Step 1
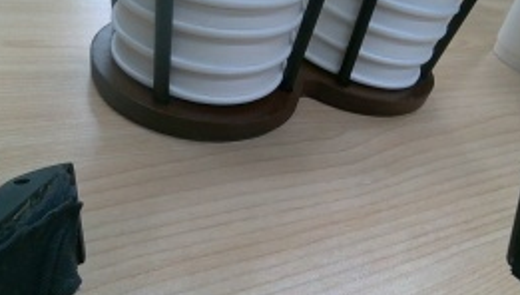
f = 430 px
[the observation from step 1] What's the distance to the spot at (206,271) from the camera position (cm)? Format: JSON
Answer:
{"value_cm": 14.1}
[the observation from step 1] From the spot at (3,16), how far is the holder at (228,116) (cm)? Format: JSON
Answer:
{"value_cm": 14.6}
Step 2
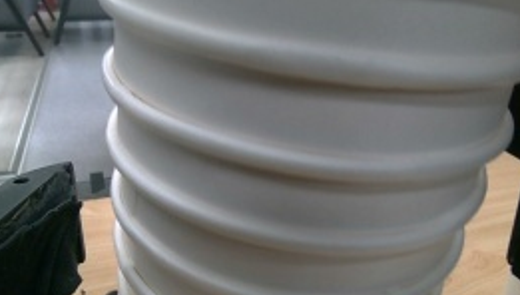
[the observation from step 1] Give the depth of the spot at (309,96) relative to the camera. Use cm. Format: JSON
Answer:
{"value_cm": 24.1}
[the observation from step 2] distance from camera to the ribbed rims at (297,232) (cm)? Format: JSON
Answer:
{"value_cm": 7.0}
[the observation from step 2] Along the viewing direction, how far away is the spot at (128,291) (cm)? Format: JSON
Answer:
{"value_cm": 8.6}
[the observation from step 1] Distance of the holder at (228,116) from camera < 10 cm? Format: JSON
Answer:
{"value": false}
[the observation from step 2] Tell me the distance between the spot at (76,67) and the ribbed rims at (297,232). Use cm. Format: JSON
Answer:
{"value_cm": 301.8}
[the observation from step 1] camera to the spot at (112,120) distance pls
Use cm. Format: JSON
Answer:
{"value_cm": 19.0}
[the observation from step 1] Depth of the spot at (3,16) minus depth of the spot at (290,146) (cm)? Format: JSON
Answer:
{"value_cm": 3.2}
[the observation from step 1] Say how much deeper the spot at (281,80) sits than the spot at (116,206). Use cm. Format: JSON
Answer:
{"value_cm": 6.2}
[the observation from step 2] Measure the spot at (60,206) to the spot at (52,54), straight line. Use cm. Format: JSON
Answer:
{"value_cm": 329.0}
